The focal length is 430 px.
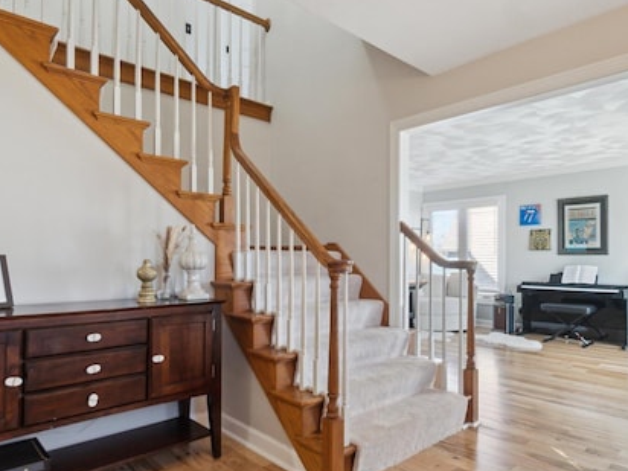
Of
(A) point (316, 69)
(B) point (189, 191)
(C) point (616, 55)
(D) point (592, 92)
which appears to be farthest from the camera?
(A) point (316, 69)

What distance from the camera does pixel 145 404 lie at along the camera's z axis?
7.26 feet

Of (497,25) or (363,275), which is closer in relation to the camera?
(497,25)

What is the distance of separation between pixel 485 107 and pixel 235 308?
2.10m

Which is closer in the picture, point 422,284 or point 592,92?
point 592,92

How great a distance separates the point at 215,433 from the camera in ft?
8.06

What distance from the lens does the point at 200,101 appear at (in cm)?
394

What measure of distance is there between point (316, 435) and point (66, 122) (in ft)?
7.17

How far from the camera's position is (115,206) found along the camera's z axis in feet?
8.83

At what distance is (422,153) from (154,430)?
4.37 metres

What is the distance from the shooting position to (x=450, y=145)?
511 centimetres

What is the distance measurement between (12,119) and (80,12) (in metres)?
1.78

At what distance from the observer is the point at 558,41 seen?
252cm

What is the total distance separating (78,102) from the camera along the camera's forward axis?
2.59 m

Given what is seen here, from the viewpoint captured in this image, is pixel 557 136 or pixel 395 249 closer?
pixel 395 249

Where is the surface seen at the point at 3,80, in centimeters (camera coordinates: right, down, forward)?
(-157, -78, 243)

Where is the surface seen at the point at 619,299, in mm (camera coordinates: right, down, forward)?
(4081, 856, 5288)

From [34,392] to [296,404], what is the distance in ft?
3.83

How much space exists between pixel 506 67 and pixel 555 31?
325 mm

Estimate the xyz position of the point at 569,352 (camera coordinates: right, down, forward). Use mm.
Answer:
(3167, 1456, 4920)

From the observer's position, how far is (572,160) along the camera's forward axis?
5650mm

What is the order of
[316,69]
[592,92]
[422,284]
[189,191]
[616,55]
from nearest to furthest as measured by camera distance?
[616,55] → [189,191] → [592,92] → [316,69] → [422,284]

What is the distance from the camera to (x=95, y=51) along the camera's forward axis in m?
2.64
